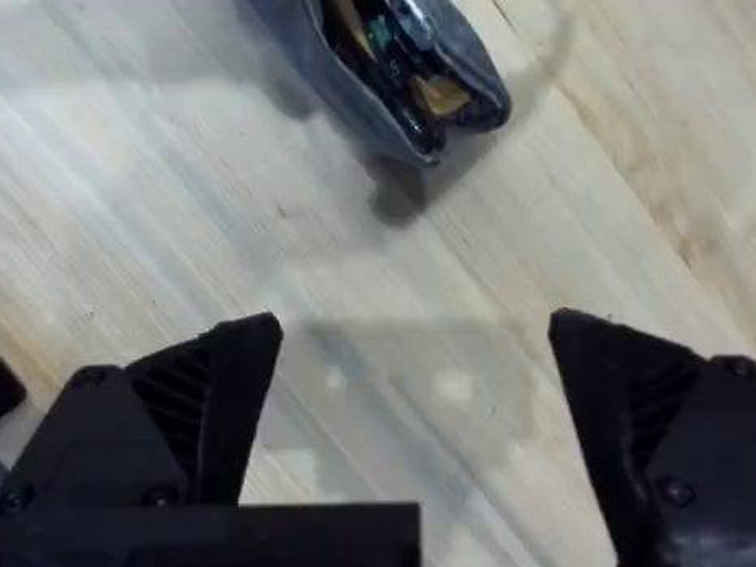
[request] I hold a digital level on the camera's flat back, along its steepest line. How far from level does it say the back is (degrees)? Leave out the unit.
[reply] 5
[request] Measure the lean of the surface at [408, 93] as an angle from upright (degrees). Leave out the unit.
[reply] 69
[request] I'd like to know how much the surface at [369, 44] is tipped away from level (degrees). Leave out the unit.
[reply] 3
